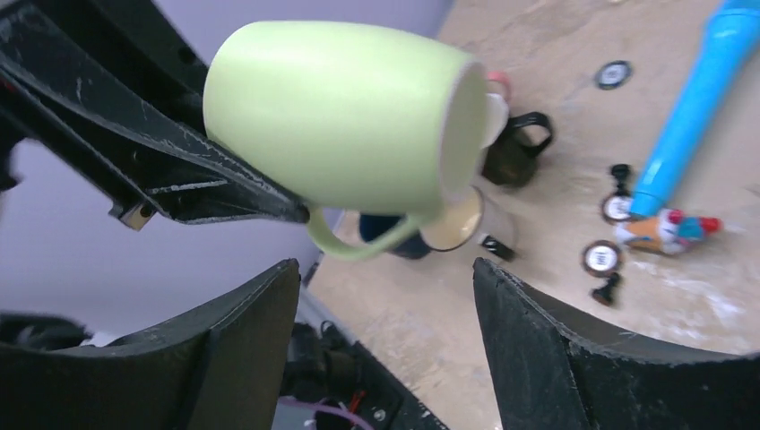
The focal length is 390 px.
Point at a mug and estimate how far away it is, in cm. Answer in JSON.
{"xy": [352, 107], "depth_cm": 13.5}
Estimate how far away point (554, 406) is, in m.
0.08
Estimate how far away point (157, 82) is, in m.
0.16
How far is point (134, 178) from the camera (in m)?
0.17
